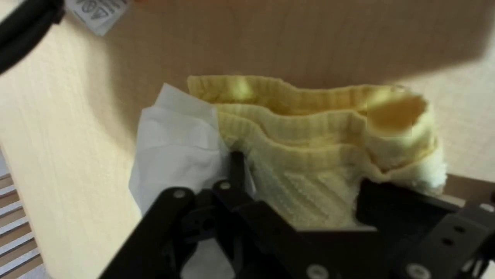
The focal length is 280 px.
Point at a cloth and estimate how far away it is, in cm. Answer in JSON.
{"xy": [321, 124], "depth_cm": 14.1}
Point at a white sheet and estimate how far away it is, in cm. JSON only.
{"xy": [173, 135], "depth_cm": 16.1}
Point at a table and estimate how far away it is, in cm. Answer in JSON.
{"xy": [46, 154], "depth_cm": 34.1}
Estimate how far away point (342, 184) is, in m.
0.146
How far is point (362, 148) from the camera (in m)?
0.136
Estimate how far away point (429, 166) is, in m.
0.120
